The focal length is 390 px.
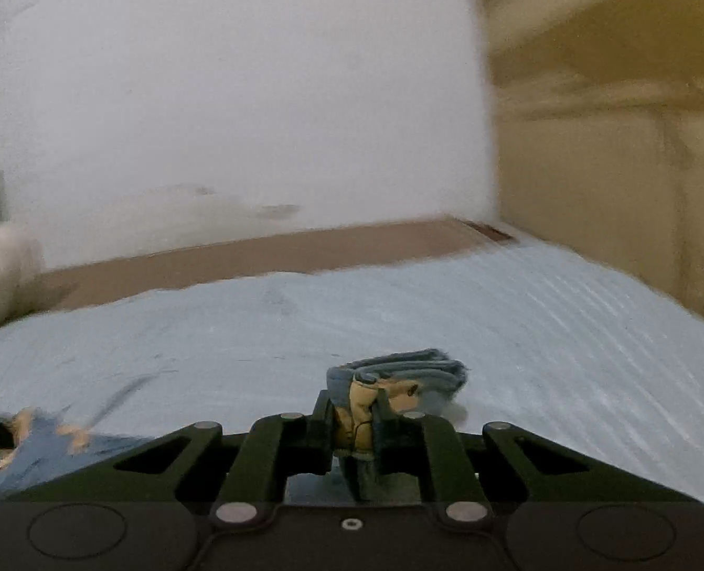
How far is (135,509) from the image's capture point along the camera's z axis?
4.9 cm

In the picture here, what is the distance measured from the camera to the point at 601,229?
29.82 inches

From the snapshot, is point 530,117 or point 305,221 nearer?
point 530,117

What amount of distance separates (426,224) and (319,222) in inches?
15.96

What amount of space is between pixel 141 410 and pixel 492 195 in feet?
4.627

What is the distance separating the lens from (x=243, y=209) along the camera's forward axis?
4.706 feet

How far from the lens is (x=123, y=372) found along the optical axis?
407 millimetres

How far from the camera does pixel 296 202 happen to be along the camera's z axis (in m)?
1.435

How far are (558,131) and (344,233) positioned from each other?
2.459 feet

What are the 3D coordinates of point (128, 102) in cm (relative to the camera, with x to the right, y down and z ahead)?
(-88.9, -74.5, 126.7)

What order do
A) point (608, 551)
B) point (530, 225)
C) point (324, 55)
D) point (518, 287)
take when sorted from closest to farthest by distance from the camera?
point (608, 551), point (518, 287), point (530, 225), point (324, 55)

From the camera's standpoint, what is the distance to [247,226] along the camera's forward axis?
1.455 metres

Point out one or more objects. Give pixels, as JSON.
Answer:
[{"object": "pants", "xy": [401, 374]}]

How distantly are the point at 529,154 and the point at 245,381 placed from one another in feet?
3.522

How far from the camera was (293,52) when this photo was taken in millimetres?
1256

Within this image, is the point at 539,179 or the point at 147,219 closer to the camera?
the point at 539,179

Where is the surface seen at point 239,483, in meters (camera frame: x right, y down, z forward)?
(-0.021, 0.036, 0.063)

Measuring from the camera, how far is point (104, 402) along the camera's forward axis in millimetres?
342
